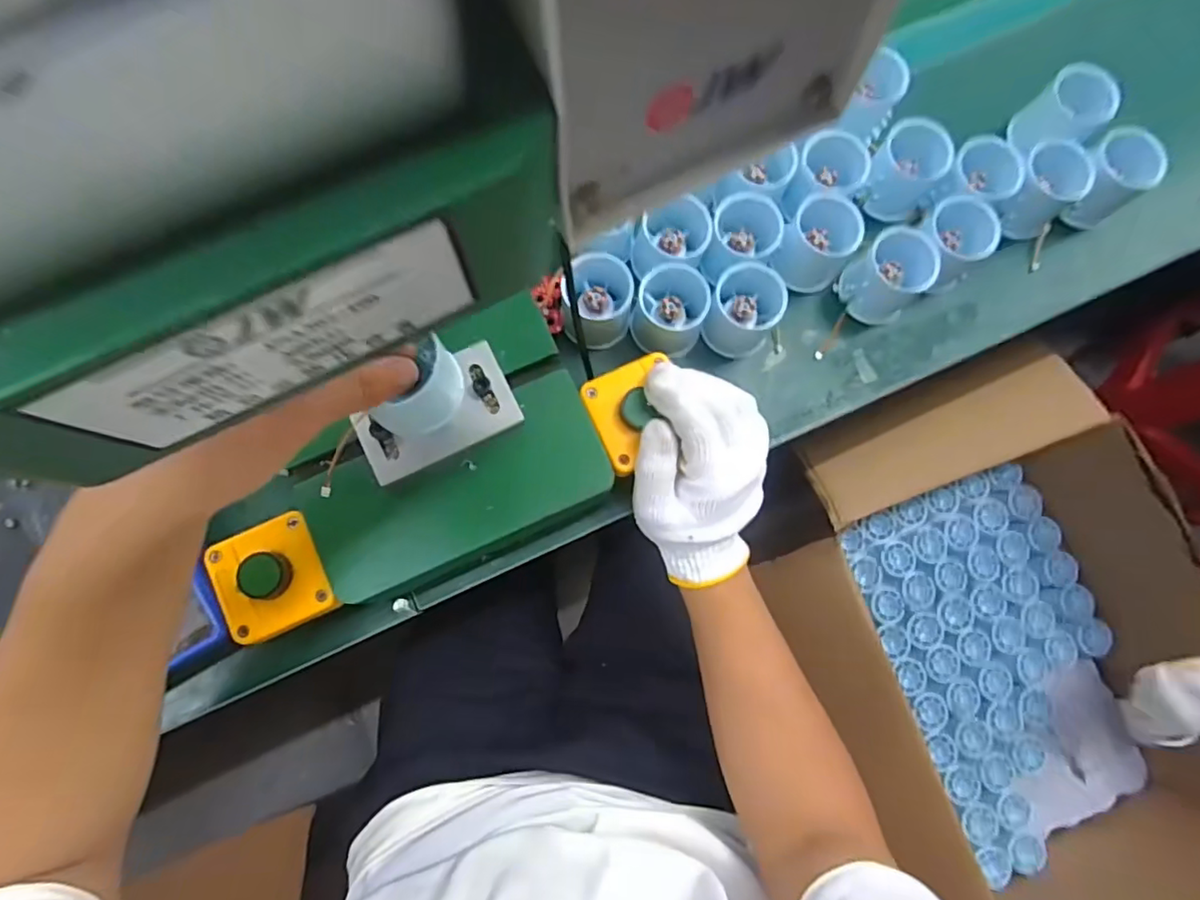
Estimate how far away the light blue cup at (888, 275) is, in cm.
45.6
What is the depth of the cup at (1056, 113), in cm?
48.5
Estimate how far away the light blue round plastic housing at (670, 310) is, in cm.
44.5
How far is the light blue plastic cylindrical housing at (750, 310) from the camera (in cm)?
44.5
